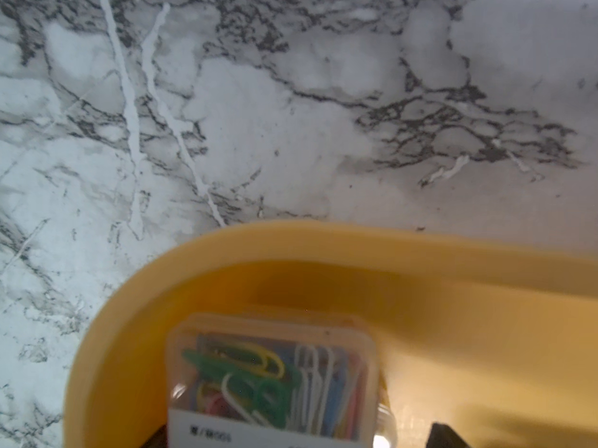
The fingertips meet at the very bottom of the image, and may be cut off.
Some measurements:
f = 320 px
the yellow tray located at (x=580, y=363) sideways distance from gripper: right: 4 inches
